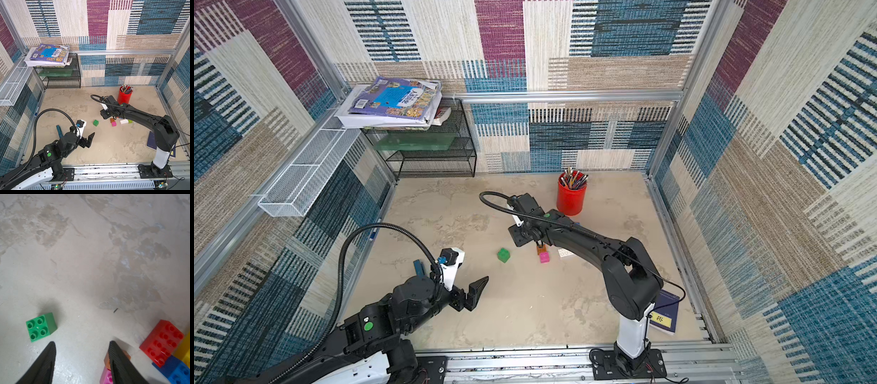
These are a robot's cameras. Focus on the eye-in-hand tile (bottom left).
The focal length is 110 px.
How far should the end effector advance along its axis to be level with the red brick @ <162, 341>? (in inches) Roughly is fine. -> That'd be 2 inches.
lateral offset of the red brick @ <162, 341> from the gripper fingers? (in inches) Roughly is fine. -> It comes to 5 inches to the right.
